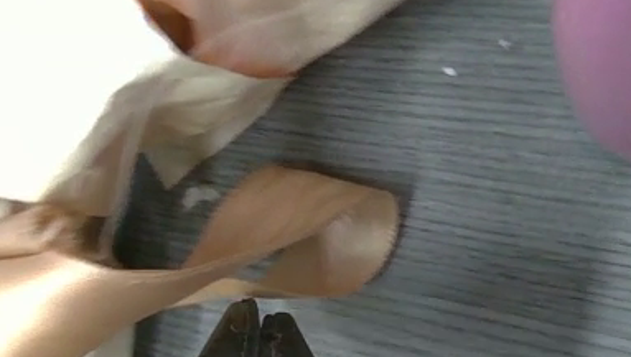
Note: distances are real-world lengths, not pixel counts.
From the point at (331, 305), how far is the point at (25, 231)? It comes to 7.8 cm.
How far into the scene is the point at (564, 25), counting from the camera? Depth: 13.7 cm.
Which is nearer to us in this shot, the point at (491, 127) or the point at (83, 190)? Closer: the point at (83, 190)
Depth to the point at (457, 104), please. The camera is 15.0 cm from the point at (457, 104).
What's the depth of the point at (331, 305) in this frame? 16.0 cm or so.
